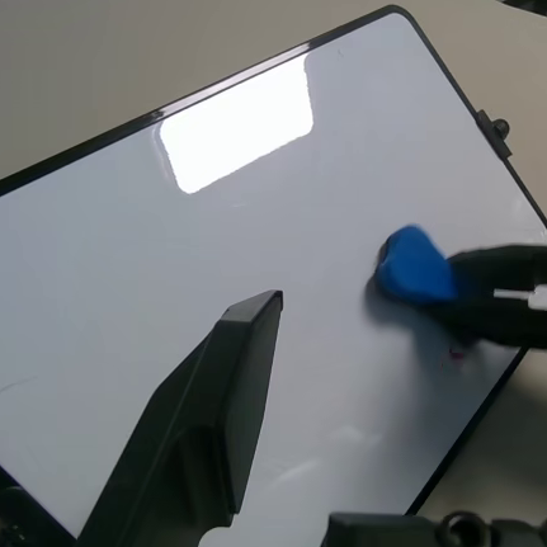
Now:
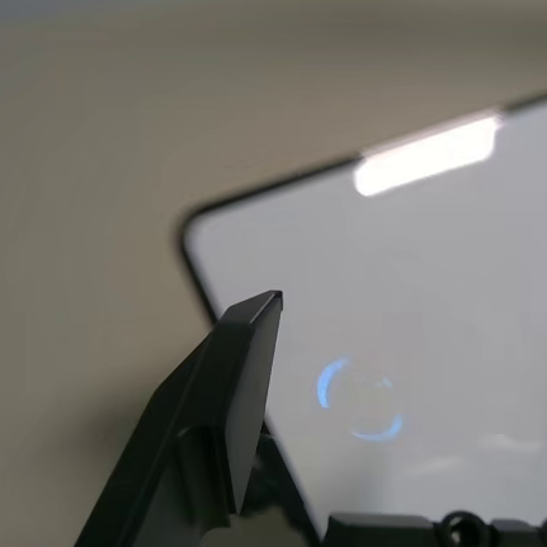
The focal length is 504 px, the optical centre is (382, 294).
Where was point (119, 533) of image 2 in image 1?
on the gripper
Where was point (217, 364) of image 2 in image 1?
on the gripper
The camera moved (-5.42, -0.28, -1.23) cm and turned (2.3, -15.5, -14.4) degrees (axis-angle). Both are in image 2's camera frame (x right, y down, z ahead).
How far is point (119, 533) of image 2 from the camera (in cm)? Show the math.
Same point in image 1: it moves with the camera, so can't triangulate
Depth ≈ 6.1 cm
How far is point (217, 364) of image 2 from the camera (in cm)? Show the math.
Same point in image 1: it moves with the camera, so can't triangulate
Depth ≈ 8.9 cm
